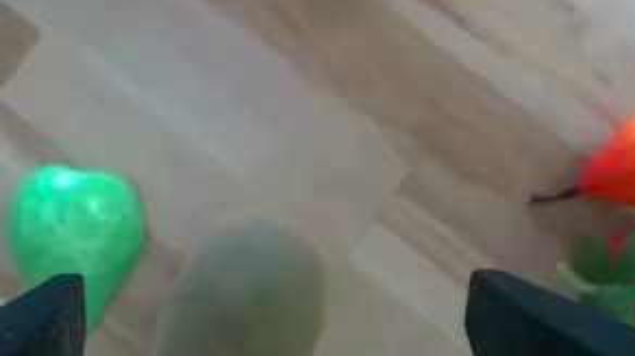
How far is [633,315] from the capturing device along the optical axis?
223mm

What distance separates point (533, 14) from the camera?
0.825ft

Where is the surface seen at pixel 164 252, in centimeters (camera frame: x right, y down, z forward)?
(-5.5, 2.7, 24.8)

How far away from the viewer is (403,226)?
250 millimetres

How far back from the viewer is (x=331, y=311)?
0.249m

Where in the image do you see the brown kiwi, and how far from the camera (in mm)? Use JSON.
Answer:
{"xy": [244, 324], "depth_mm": 207}

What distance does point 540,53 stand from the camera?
9.89 inches

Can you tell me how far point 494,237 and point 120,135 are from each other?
0.135 m

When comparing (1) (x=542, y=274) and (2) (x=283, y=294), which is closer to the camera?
(2) (x=283, y=294)

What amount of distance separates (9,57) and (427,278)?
170 mm

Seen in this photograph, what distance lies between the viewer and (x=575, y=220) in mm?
250

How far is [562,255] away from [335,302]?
0.255ft

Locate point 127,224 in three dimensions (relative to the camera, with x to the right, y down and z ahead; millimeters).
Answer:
(-66, 16, 236)

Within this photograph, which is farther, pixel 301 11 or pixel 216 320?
pixel 301 11

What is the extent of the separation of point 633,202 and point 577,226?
0.023 m

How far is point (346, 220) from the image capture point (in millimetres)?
249

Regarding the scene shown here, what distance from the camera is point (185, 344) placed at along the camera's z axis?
8.32 inches
